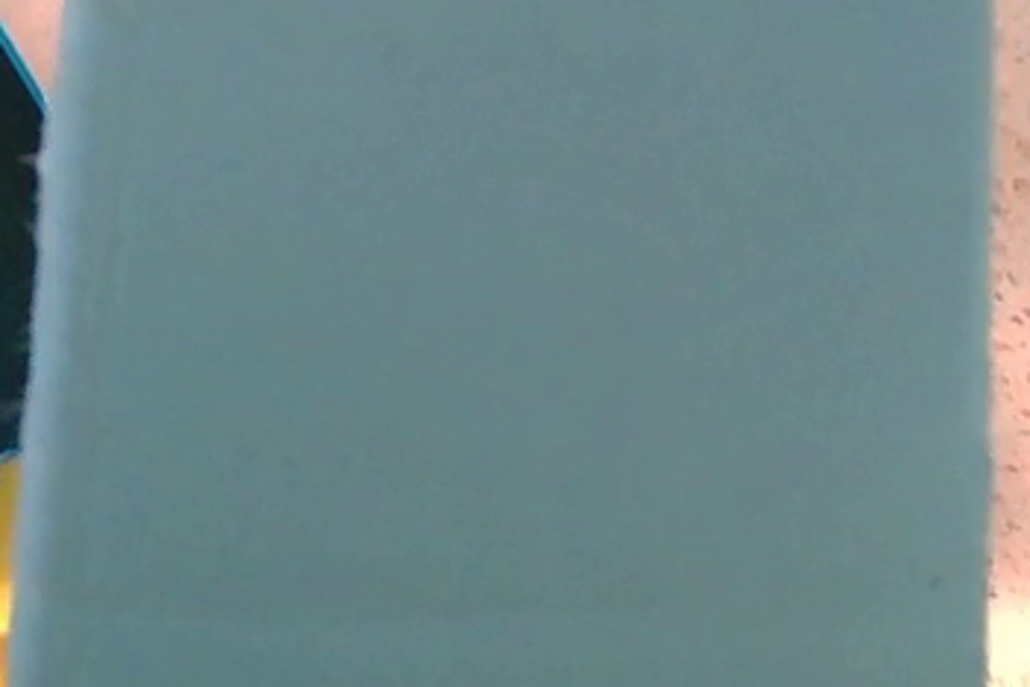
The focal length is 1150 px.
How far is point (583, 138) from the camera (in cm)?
5.3
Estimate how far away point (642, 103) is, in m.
0.05
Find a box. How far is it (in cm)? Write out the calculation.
Location: (513, 249)
Opposite edges: (43, 273), (985, 282)
Apparent size = sqrt((985 - 43)**2 + (282 - 273)**2) = 942 px
Actual size ~ 4.3 cm
Depth = focal length * actual size / apparent size = 1150 * 4.3 / 942 = 5.2 cm
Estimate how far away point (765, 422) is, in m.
0.05
